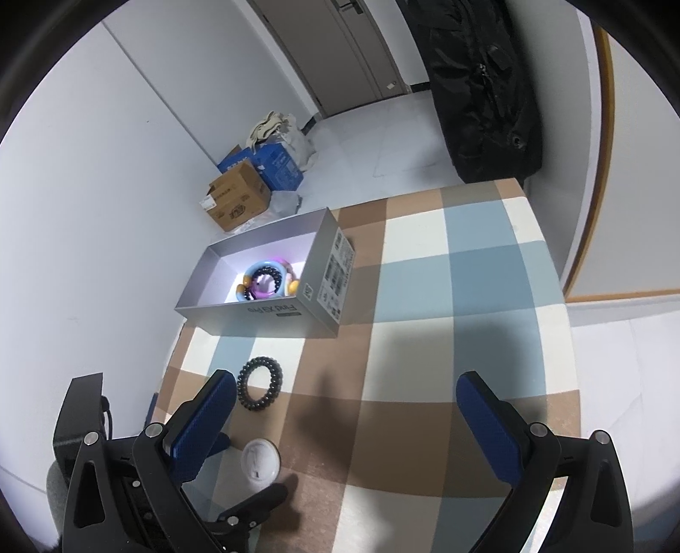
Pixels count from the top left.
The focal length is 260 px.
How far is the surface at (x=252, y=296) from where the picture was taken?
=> 28.3cm.
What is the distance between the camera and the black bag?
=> 25.2cm.
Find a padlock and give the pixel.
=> This photo doesn't show any padlock.
